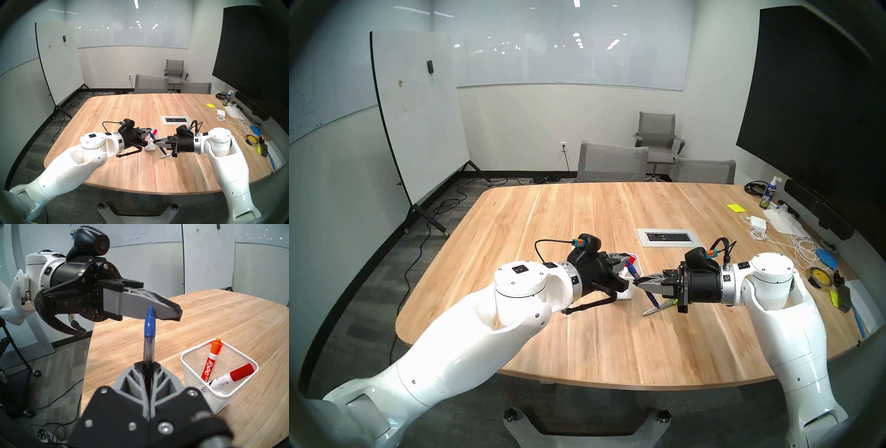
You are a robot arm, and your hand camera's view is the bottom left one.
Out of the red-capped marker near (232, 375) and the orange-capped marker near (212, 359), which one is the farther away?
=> the orange-capped marker
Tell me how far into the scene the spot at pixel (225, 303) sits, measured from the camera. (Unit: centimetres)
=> 65.0 cm
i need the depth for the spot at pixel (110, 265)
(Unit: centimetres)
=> 14.7 cm
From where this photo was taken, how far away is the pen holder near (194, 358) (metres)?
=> 0.230 m
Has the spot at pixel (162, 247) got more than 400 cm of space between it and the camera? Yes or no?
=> no
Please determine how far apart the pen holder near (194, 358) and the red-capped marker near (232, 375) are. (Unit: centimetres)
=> 7.0 cm
